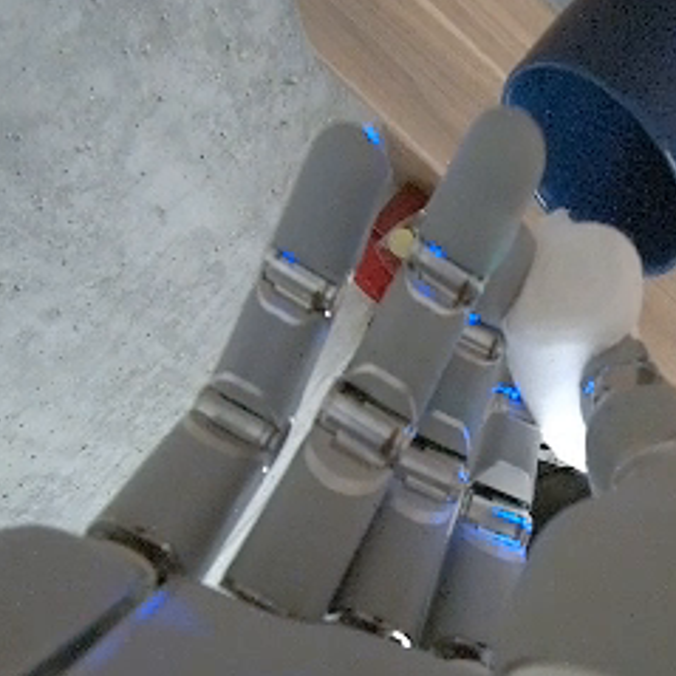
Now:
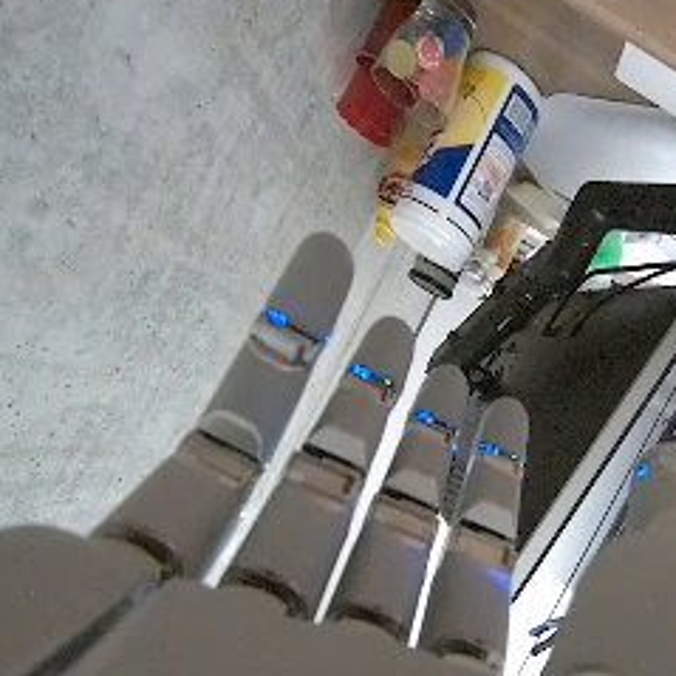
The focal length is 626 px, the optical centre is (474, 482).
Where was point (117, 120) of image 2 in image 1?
[141, 255]
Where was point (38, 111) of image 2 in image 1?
[73, 246]
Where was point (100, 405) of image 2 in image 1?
[59, 476]
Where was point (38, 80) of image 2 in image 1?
[80, 224]
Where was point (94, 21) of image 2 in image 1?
[141, 187]
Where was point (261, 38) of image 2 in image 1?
[284, 205]
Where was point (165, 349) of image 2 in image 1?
[135, 433]
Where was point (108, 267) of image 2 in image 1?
[100, 364]
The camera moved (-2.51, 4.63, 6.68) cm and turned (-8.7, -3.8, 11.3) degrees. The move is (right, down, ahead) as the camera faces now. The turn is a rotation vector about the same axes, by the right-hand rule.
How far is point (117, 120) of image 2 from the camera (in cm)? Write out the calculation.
Same point in image 1: (141, 255)
Lens distortion: small, but non-square pixels can throw off triangulation
Depth by eye: about 49.0 cm
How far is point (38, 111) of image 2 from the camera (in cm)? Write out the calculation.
Same point in image 1: (73, 246)
Lens distortion: small, but non-square pixels can throw off triangulation
Depth by eye: about 42.3 cm
